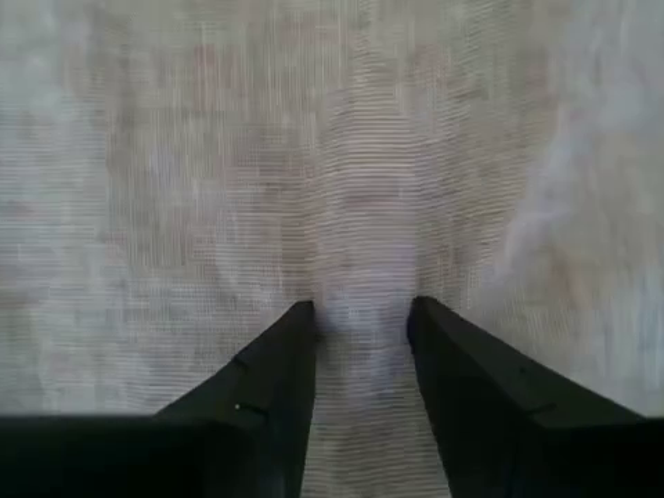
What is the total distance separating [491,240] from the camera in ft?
0.348

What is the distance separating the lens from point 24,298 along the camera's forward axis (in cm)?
11.2

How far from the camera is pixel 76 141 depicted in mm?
110

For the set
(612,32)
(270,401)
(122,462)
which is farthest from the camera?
(612,32)

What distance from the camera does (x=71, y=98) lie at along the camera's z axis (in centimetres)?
11.0

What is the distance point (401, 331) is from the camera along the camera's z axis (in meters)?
0.108

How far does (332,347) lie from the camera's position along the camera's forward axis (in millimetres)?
108

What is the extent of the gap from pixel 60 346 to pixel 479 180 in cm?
11.1

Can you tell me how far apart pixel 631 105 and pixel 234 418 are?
0.107 m

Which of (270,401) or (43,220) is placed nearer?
(270,401)

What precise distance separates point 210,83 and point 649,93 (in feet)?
0.333

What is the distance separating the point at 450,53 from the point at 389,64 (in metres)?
0.014

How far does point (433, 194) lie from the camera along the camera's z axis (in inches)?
4.17

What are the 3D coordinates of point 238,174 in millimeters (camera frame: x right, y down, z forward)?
(-22, -18, 108)

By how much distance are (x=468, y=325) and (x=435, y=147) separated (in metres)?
0.043

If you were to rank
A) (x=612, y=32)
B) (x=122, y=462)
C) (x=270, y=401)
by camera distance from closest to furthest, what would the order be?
(x=122, y=462) < (x=270, y=401) < (x=612, y=32)

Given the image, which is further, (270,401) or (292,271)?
(292,271)

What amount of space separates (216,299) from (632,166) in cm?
10.2

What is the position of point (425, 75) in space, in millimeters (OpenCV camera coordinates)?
(22, -41, 105)

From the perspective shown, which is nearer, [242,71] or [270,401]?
[270,401]

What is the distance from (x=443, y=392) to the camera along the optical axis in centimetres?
9.2

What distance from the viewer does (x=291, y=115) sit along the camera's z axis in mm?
107

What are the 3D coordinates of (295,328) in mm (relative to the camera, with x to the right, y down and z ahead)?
(-7, 15, 86)
